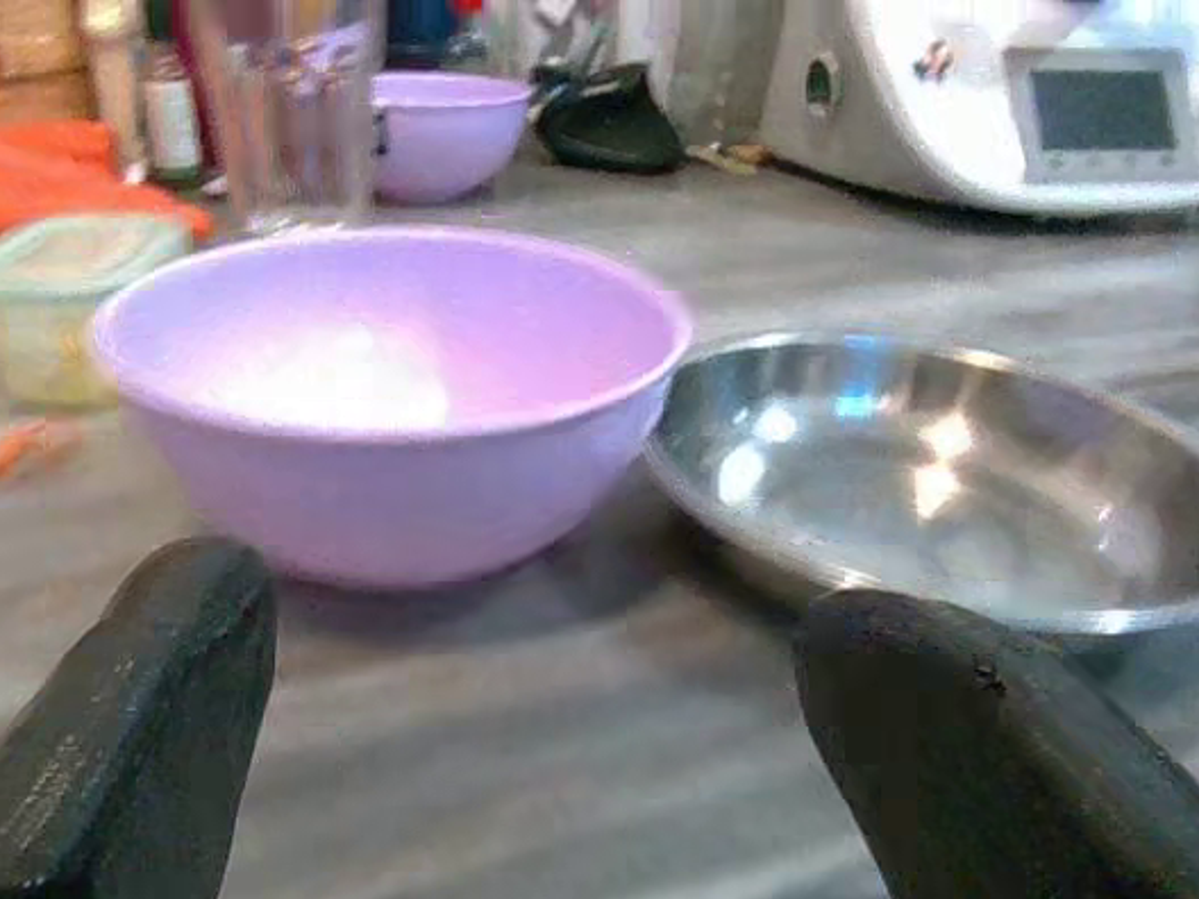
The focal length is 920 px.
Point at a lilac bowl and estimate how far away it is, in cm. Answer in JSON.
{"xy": [398, 407], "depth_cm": 27.8}
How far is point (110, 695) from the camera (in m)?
0.07
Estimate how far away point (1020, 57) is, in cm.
53.9
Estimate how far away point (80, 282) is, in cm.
30.4
